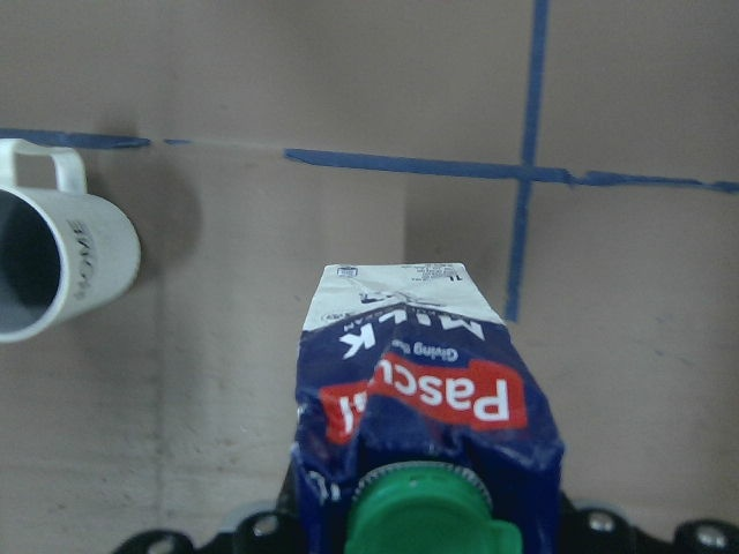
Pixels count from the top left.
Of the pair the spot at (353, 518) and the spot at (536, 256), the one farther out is the spot at (536, 256).
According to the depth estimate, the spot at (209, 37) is 0.353 m from the camera.
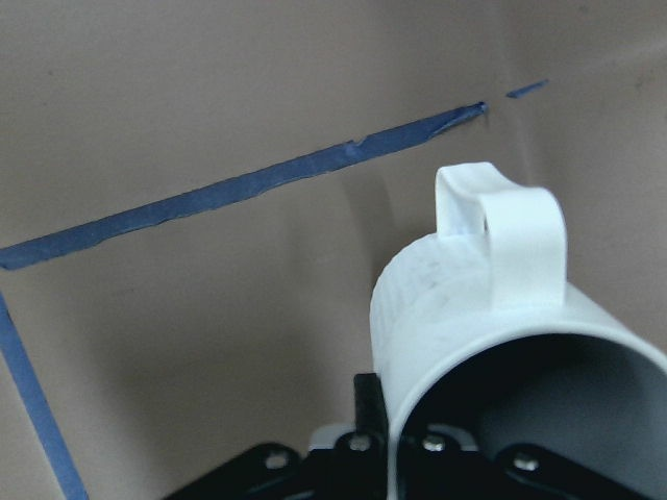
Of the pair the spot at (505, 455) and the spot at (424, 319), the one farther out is the spot at (424, 319).
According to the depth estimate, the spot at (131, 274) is 0.210 m from the camera.
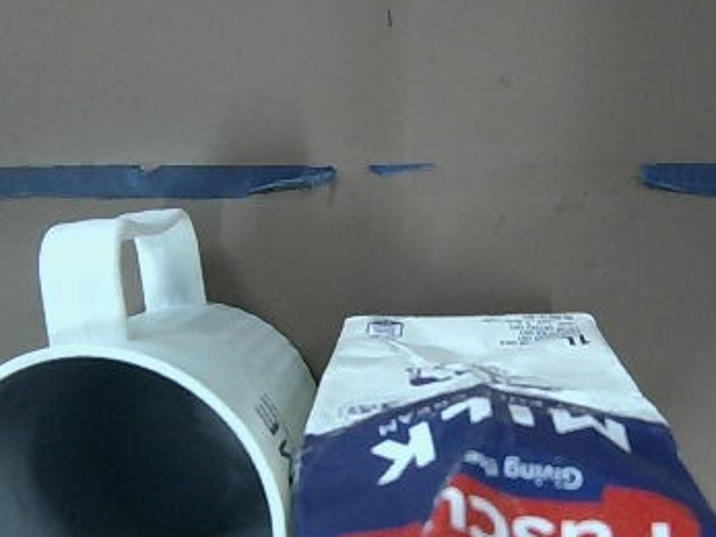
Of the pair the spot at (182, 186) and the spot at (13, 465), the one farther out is the spot at (182, 186).
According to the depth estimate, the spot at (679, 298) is 0.287 m from the camera.
